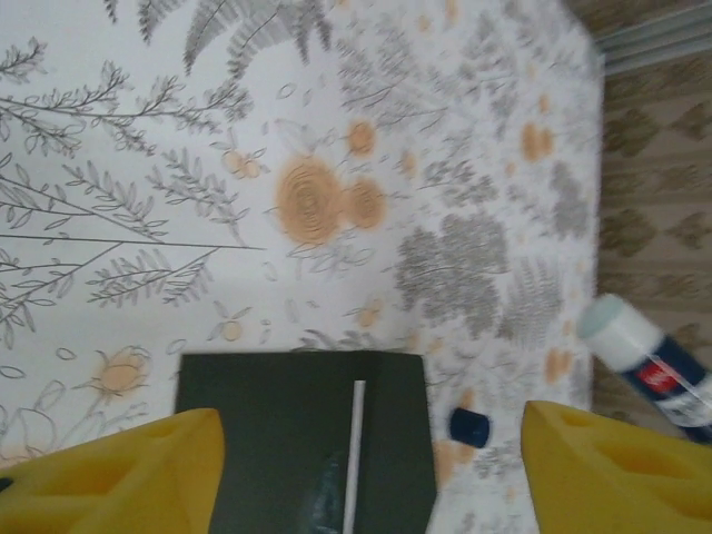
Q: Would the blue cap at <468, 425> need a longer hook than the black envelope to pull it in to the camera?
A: yes
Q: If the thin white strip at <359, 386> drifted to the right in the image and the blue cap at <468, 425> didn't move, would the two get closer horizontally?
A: yes
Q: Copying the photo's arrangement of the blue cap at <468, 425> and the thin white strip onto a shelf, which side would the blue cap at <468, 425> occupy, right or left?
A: right
